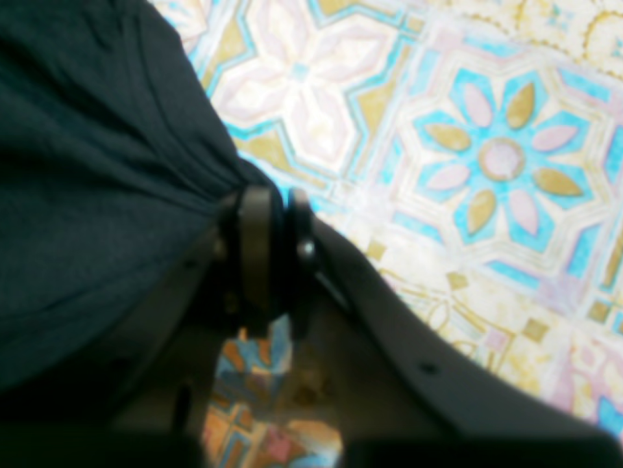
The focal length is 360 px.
How far away does the point at [74, 160] sit from the point where this was shot?

135 mm

How far is the point at [73, 154] from where the picture was taken?

135 mm

What's the camera's distance to the point at [13, 151]?

135 mm

What is the distance between the camera and the point at [100, 213]?

137 mm

please estimate depth for the point at [542, 136]

148 mm

What distance is the point at [596, 108] from the camera at?

148 mm

What depth does the camera see the point at [533, 295] at?

145 mm

